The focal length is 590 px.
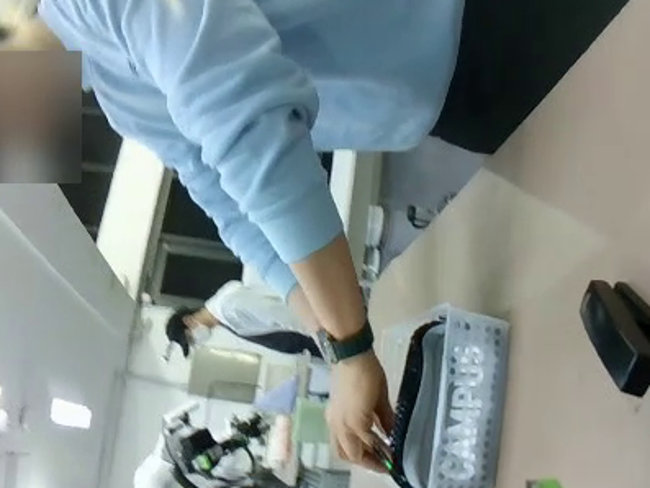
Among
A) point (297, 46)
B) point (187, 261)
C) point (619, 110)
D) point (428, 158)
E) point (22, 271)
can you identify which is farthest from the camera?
point (187, 261)

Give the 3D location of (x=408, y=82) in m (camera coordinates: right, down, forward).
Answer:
(0.105, -0.208, 0.738)

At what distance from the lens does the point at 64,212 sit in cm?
385.7

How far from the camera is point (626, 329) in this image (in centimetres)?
33.1

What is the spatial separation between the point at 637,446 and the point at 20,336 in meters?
3.63

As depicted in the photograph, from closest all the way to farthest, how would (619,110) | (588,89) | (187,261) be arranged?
(619,110)
(588,89)
(187,261)

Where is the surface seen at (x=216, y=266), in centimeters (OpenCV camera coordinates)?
(-106.2, 20.7, 577.7)

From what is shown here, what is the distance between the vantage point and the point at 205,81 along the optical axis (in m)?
0.58

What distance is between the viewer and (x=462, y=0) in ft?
2.26

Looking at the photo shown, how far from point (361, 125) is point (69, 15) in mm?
411

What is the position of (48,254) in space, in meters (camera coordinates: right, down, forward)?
(-1.822, 0.033, 3.633)

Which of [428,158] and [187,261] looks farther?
[187,261]

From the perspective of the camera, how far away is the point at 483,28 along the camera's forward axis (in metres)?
0.71

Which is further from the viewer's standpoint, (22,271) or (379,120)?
(22,271)

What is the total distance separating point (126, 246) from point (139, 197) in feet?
1.75

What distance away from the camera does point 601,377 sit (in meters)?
0.42

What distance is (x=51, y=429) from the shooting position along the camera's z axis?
381.6 centimetres

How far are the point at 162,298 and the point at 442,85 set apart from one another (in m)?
5.20

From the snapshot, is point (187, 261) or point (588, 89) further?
point (187, 261)

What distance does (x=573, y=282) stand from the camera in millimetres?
487

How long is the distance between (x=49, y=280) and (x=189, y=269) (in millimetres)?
2099

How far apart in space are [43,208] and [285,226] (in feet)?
11.09

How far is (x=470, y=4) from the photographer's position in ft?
2.29
